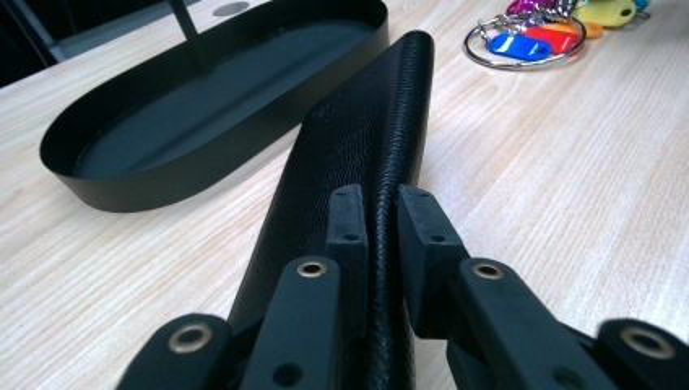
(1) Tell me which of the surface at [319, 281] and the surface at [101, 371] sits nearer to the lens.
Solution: That's the surface at [319, 281].
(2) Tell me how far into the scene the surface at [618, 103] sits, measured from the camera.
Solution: Roughly 22.1 cm from the viewpoint.
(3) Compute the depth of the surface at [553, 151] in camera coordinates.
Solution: Maybe 20.2 cm.
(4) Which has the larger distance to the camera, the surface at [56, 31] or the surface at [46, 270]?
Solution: Looks like the surface at [56, 31].
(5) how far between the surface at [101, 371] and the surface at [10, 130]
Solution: About 29.6 cm apart.
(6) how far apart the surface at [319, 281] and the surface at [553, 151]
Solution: The distance is about 18.8 cm.
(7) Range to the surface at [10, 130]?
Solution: Its depth is about 32.4 cm.
